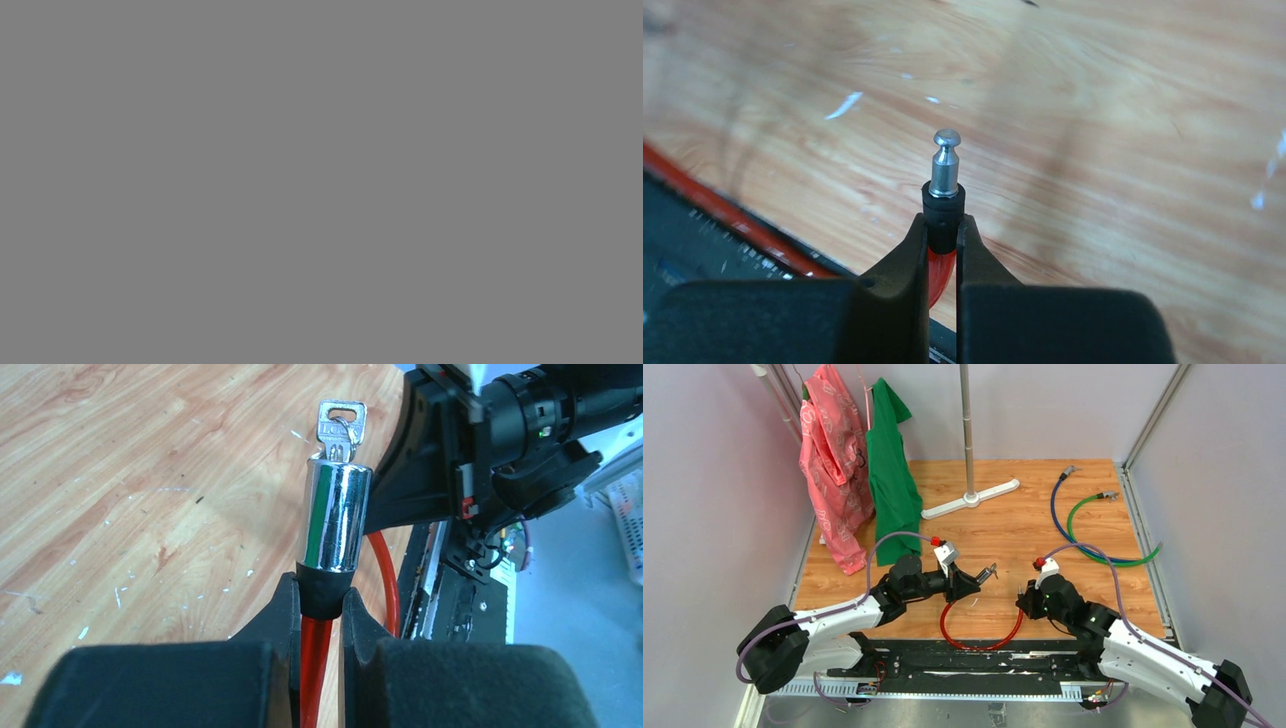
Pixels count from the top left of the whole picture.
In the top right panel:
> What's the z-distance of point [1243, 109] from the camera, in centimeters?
16.4 centimeters
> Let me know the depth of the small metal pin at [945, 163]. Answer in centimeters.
11.2 centimeters
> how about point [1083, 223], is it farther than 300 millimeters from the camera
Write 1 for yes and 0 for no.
0
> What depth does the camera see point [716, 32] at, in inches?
11.0 inches
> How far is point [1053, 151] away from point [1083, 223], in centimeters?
4.6 centimeters
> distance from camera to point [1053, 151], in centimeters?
19.3 centimeters
